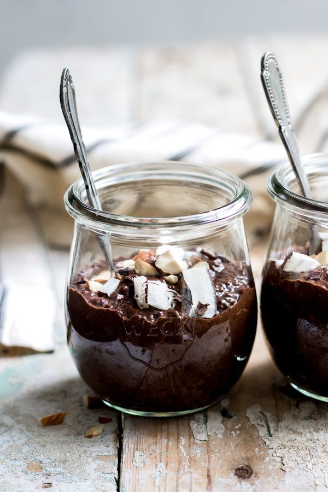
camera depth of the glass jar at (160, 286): 34.6 cm
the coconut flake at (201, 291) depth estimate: 34.6 cm
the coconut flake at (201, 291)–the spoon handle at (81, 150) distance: 7.0 cm
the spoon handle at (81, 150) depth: 36.1 cm
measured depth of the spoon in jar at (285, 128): 37.1 cm
